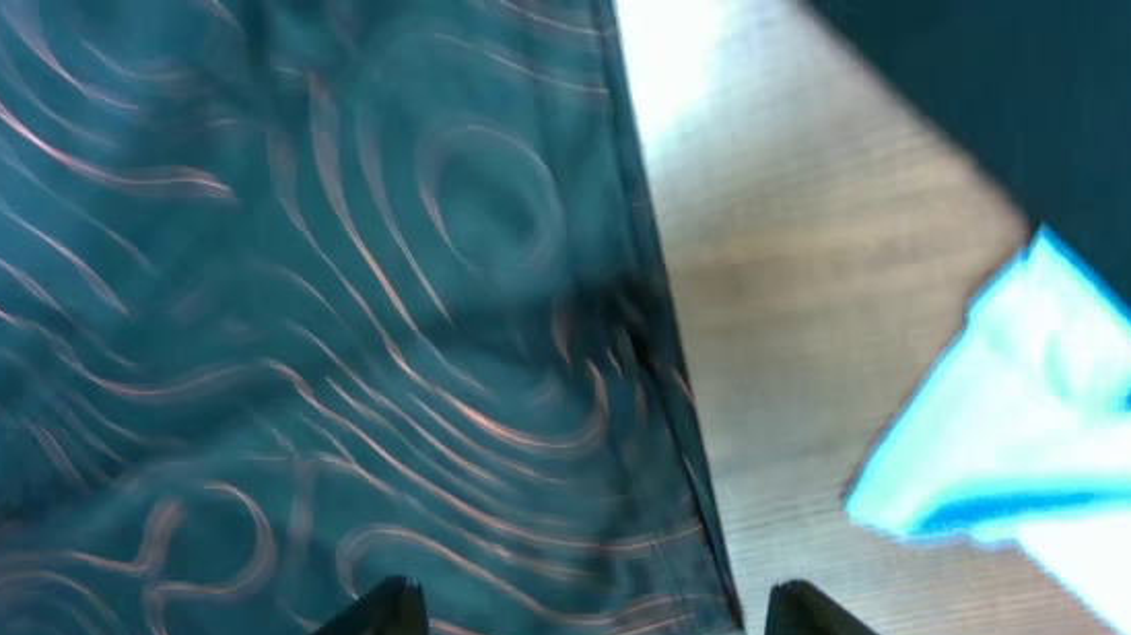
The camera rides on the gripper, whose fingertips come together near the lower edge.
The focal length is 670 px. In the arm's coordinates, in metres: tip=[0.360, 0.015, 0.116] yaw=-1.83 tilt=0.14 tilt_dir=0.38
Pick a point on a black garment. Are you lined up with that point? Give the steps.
Black garment: at (1097, 93)
Where the gripper would land: (628, 355)
Gap right in the picture ≈ 0.119 m
Gap up in the picture ≈ 0.077 m
Picture right, in the arm's axes = (cos(yaw), sin(yaw)) = (cos(-1.83), sin(-1.83)) = (-0.256, -0.967)
Picture up, in the arm's axes = (-sin(yaw), cos(yaw)) = (0.967, -0.256)
Move = gap right × picture right + gap up × picture up = 0.119 × (-0.256, -0.967) + 0.077 × (0.967, -0.256) = (0.044, -0.135) m
Goal = tip + move = (0.360, 0.015) + (0.044, -0.135) = (0.404, -0.120) m
Distance to move = √(0.044² + (-0.135)²) = 0.142 m
Lined up (within 0.02 m)? 0.142 ≥ 0.02, so no
